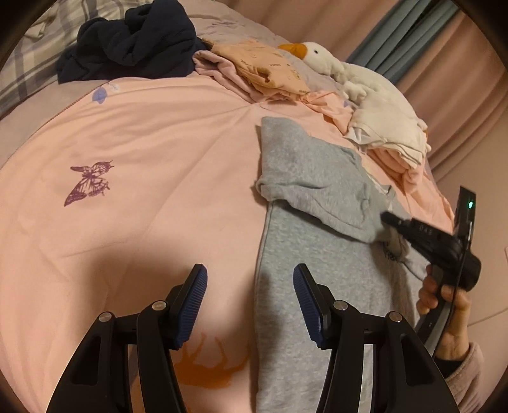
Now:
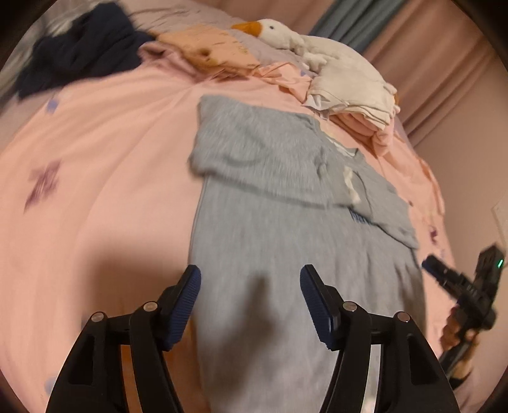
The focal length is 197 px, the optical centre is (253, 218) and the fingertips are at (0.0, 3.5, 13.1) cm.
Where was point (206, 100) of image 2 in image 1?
[268, 123]
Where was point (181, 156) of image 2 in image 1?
[246, 177]
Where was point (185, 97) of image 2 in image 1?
[245, 116]
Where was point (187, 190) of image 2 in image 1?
[253, 213]
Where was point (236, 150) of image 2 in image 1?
[297, 179]
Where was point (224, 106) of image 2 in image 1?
[285, 133]
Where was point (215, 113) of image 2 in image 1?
[277, 140]
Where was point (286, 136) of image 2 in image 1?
[332, 168]
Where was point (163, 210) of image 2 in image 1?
[231, 231]
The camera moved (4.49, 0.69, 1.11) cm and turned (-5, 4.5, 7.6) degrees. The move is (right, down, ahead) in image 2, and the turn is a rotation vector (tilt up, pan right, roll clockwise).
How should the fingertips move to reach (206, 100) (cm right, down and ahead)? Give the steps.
In image 1: (268, 123)
Lens distortion: too large to triangulate
Depth ≈ 25.0 cm
Right of the camera ≈ -7.0 cm
Down from the camera ≈ -17.7 cm
Offset = (right, down, depth) - fingertips = (-7.0, -17.7, 25.0) - (0.0, 3.5, 13.1) = (-7.0, -21.2, 11.9) cm
Would the fingertips close on that exact spot? no
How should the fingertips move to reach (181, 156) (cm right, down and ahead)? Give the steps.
In image 1: (246, 177)
Lens distortion: too large to triangulate
Depth ≈ 19.0 cm
Right of the camera ≈ -7.6 cm
Down from the camera ≈ -6.6 cm
Offset = (right, down, depth) - fingertips = (-7.6, -6.6, 19.0) - (0.0, 3.5, 13.1) = (-7.6, -10.1, 5.9) cm
Would the fingertips close on that exact spot? no
